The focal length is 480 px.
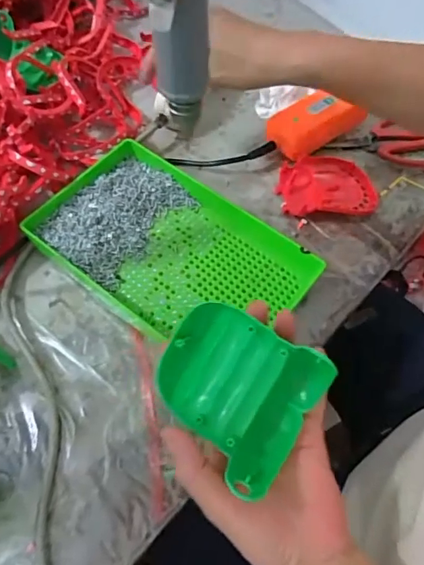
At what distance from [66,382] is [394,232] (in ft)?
1.15

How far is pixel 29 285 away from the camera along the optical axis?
1.465 feet

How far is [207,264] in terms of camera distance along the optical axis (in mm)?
449

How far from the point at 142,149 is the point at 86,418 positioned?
0.863ft

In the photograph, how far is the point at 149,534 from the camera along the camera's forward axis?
362mm

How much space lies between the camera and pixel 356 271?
18.44 inches

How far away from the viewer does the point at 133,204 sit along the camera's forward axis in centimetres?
46.2

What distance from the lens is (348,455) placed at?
0.59 m

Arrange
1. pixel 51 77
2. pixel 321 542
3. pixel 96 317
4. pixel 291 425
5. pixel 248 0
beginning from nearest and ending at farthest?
pixel 321 542 → pixel 291 425 → pixel 96 317 → pixel 51 77 → pixel 248 0

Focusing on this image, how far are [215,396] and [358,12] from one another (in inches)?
26.65

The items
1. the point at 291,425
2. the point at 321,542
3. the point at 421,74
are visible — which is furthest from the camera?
the point at 421,74

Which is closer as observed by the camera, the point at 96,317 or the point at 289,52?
the point at 289,52

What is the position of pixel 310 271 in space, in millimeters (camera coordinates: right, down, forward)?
(91, -11, 443)

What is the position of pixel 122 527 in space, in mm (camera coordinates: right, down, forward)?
(-65, 176, 357)

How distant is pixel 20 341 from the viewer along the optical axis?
406mm

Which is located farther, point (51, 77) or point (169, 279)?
point (51, 77)

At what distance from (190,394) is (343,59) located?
276 mm

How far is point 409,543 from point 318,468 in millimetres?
88

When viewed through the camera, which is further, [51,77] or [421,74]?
[51,77]

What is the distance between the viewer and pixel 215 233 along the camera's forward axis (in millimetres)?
466

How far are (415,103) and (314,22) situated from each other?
393mm

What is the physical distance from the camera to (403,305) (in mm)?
617

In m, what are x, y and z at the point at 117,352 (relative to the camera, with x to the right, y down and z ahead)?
(-0.082, 0.060, 0.418)
